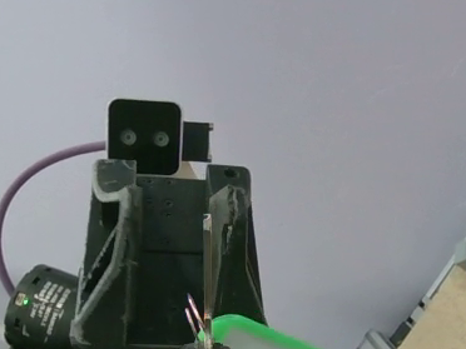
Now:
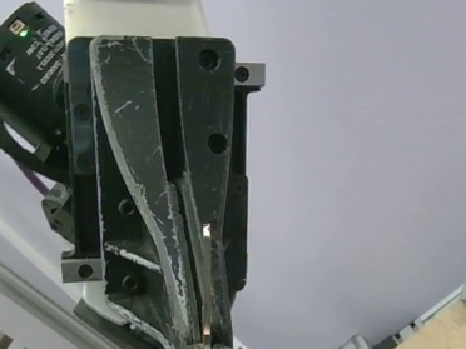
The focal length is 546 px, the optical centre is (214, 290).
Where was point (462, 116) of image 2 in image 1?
[394, 83]
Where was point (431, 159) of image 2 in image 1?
[379, 134]
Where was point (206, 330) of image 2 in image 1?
moved
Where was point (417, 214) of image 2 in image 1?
[386, 192]
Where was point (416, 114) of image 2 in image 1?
[347, 96]
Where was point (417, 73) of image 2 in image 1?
[332, 56]
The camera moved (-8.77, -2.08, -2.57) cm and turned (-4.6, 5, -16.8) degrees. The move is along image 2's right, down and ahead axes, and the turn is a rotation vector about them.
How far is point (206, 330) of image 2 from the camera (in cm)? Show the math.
Match in image 1: it moved, so can't triangulate
Estimated depth ≈ 15.4 cm
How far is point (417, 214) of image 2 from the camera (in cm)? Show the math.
Match in image 1: (386, 192)
Lens distortion: small
Without the rotation = (386, 192) rotated by (4.6, -5, 16.8) degrees = (364, 197)
Parallax in x = 364 - 417 = -53 px
Pixels from centre = 364 - 214 = 150 px
Depth = (focal length · move right - pixels from centre · move ahead) / parallax = (546 · (-8.77) - 150 · (-2.57)) / (-53) = (-4788.42 - (-385.5)) / (-53) = -4402.92 / (-53) = 83.1 cm
